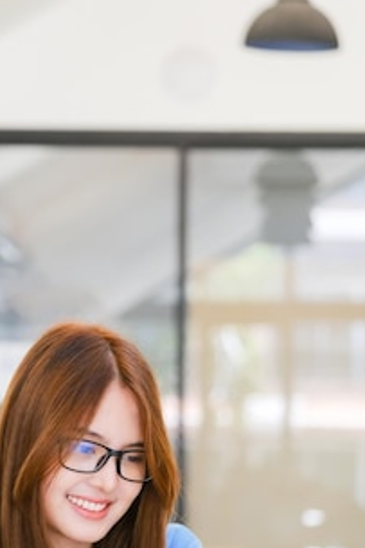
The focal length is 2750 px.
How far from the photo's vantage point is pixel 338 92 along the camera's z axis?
1008cm

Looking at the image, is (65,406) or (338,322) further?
(338,322)

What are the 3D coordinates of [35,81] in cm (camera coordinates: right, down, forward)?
(-54, -71, 1009)

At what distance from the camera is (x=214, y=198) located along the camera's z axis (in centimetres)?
1013

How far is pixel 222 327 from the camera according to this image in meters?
10.1

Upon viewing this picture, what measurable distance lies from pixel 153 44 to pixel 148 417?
6.49 meters

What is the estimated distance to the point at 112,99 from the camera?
10.1 m

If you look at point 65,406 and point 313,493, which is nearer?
point 65,406

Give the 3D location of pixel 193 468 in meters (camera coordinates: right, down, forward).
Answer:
(0.04, 0.71, 10.06)

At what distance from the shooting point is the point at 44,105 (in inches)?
397

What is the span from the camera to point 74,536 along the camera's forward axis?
12.1 ft

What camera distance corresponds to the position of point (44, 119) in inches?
397

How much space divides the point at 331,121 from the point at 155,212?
729 mm

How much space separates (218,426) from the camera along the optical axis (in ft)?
33.1

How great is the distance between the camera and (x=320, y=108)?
10073 millimetres

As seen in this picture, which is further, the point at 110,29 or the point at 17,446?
the point at 110,29

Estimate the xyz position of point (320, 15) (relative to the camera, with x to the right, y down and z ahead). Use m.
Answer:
(0.39, -0.73, 7.79)

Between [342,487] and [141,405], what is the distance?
6372 mm

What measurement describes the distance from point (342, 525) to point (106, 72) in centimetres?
187

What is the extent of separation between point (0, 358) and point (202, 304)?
2.54 ft

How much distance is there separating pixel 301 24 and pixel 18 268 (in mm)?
2692
